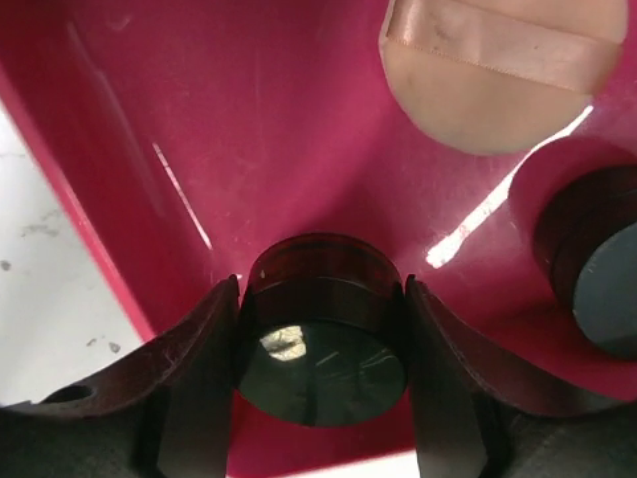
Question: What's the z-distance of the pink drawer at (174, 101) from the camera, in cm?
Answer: 14.5 centimetres

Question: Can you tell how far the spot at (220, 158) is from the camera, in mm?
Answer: 154 millimetres

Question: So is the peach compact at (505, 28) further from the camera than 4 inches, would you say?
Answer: Yes

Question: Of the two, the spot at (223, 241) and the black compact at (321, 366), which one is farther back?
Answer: The spot at (223, 241)

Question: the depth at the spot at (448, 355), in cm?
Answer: 9.2 centimetres

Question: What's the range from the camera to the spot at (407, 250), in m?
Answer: 0.167 metres

